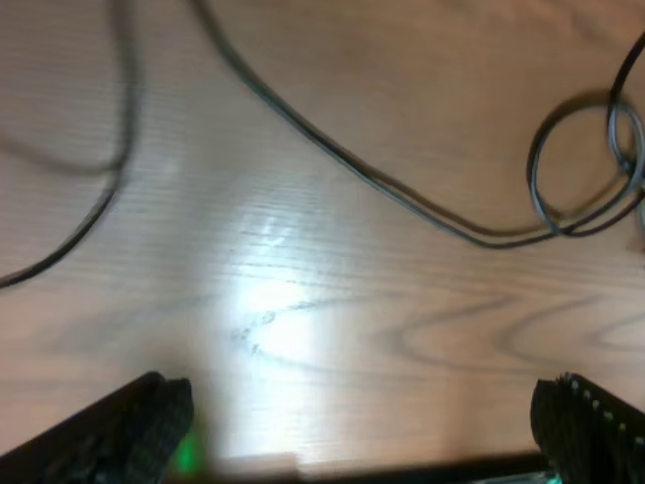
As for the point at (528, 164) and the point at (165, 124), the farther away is the point at (528, 164).
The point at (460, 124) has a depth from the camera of 25.1 cm.
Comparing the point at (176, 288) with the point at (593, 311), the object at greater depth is the point at (593, 311).
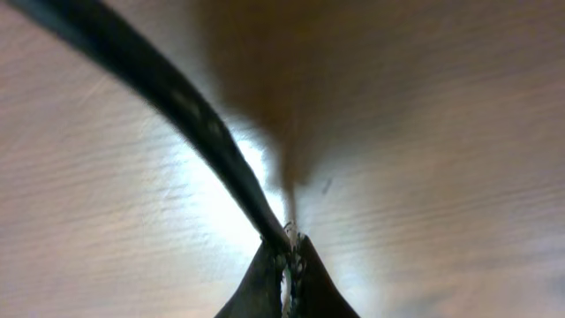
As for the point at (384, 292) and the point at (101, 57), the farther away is the point at (384, 292).
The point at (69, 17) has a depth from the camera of 7.8 cm.
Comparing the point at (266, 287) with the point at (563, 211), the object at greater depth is the point at (563, 211).
